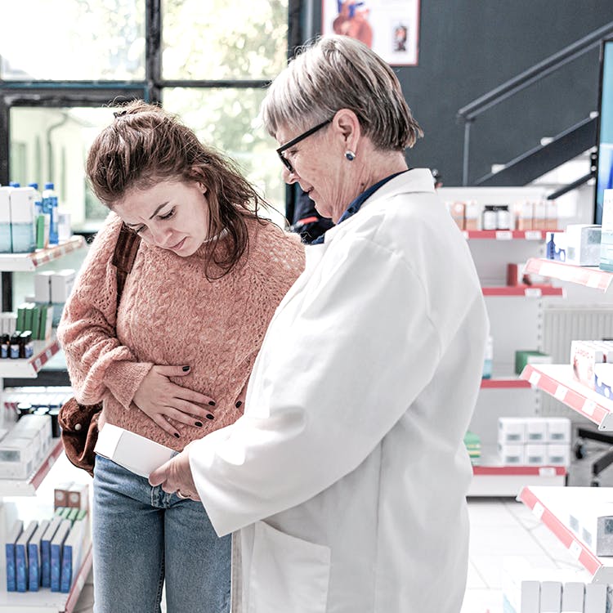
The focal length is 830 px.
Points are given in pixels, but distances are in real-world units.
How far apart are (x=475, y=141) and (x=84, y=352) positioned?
5.73 meters

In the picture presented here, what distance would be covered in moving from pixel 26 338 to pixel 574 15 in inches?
227

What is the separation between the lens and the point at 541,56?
279 inches

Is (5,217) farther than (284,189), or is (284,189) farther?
(284,189)

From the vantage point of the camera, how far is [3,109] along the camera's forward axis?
6.89 m

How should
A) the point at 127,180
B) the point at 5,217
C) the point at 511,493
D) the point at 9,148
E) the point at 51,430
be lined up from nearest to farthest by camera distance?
the point at 127,180
the point at 5,217
the point at 51,430
the point at 511,493
the point at 9,148

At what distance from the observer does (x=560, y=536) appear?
2.87m

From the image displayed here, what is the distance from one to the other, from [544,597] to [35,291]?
259 cm

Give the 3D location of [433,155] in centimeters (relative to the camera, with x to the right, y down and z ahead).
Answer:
(109, -129, 707)

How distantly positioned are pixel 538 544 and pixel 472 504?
2.37 ft

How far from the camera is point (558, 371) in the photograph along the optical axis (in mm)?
3227

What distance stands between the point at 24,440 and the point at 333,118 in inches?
93.3

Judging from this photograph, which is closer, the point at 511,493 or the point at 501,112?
the point at 511,493

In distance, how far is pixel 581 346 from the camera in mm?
3016

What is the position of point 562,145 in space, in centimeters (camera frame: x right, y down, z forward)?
(206, -129, 666)

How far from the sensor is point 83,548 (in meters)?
3.79

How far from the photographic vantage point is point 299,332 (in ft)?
4.39

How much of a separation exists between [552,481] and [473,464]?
1.86ft

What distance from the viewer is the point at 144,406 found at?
6.44 ft

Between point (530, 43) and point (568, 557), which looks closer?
point (568, 557)

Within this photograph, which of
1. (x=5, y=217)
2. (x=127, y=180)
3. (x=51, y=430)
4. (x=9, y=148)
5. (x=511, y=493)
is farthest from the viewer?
(x=9, y=148)

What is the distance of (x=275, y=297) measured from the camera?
2.00m

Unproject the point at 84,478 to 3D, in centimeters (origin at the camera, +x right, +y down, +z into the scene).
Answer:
(-145, 112, 540)
